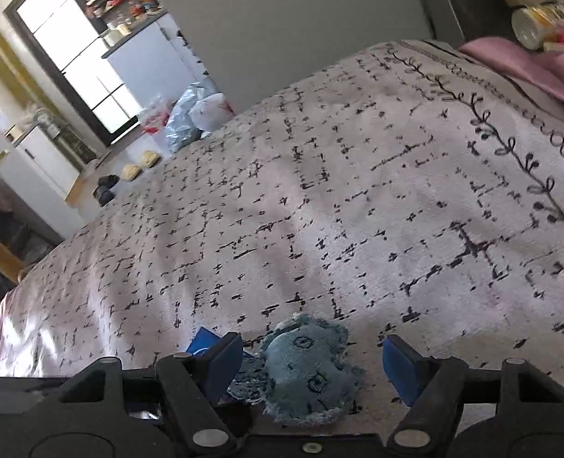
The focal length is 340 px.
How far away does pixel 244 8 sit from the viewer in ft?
3.60

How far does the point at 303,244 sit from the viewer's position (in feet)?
0.79

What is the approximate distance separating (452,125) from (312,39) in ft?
3.93

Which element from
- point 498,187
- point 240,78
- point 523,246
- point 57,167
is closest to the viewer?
point 523,246

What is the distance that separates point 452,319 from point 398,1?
142.1cm

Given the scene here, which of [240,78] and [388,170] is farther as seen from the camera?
[240,78]

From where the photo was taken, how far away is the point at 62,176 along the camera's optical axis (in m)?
2.46

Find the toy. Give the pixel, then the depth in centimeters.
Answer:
[307,376], 15.1 centimeters

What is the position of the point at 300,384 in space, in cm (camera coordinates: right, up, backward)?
(0.8, -7.2, -14.9)

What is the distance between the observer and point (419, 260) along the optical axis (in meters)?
0.18

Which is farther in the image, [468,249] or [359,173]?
[359,173]

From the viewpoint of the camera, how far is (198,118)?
1408 mm

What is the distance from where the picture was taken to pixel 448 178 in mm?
201

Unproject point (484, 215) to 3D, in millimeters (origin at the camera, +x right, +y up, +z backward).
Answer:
(115, 10, -172)

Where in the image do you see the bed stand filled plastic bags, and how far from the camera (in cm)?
(196, 110), 138.5 cm

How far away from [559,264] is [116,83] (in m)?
3.27

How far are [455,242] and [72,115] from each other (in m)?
3.42

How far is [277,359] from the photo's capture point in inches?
6.44

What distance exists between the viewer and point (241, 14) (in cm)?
111.5
